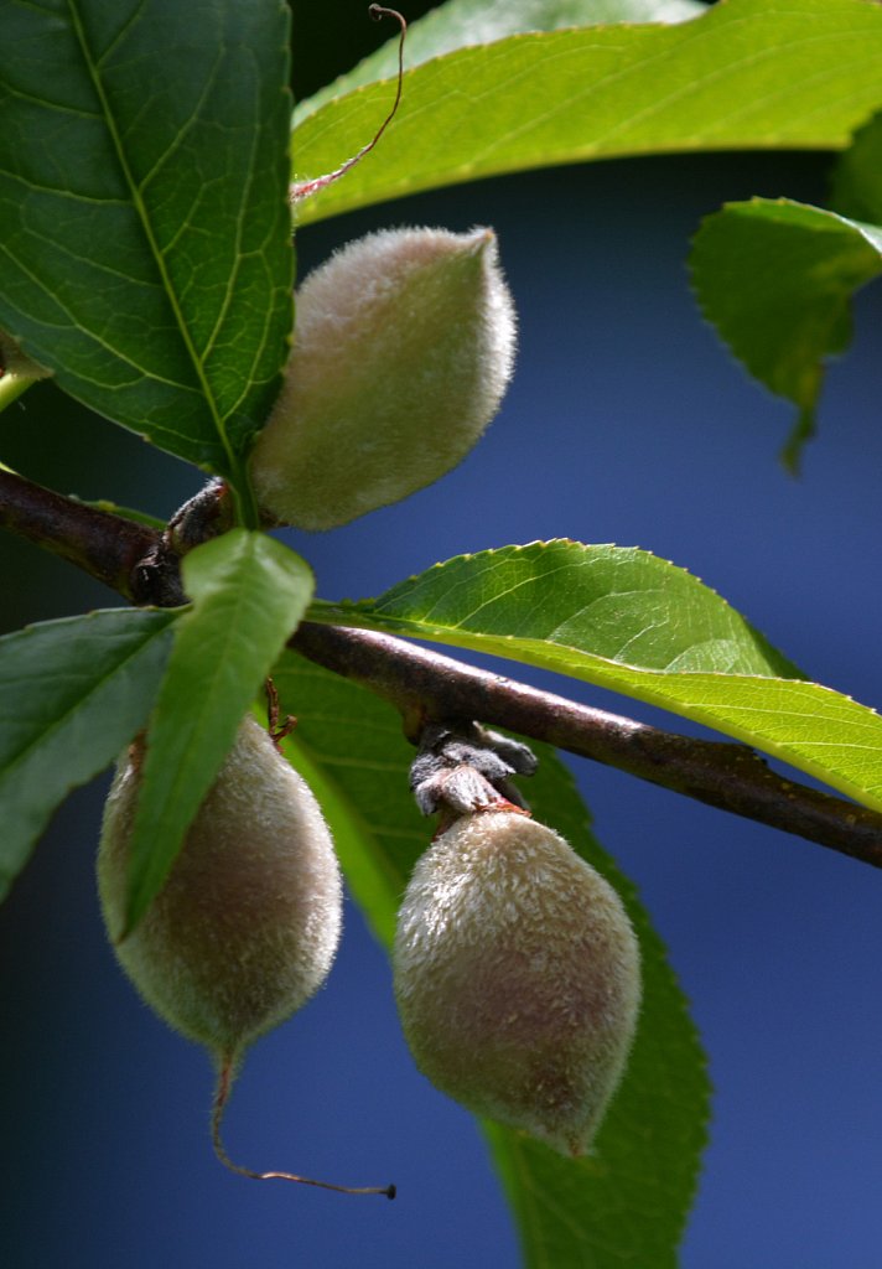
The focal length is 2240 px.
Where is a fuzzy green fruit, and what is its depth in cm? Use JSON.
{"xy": [518, 975], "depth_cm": 18.5}
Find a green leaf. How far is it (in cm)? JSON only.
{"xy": [209, 689], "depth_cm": 15.9}
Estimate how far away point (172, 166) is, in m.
0.184
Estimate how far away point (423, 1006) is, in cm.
18.7
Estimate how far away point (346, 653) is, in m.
0.213
